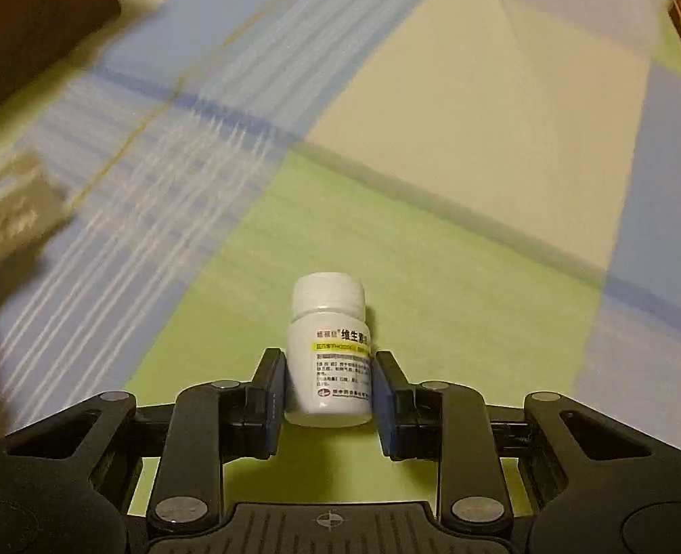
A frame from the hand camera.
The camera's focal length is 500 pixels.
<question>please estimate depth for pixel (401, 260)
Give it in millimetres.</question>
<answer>200 millimeters</answer>
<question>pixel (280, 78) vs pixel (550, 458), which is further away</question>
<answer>Pixel (280, 78)</answer>
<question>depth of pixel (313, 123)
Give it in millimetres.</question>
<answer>231 millimeters</answer>
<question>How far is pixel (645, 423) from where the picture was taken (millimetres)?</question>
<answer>169 millimeters</answer>
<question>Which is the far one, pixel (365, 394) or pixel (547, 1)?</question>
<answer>Pixel (547, 1)</answer>
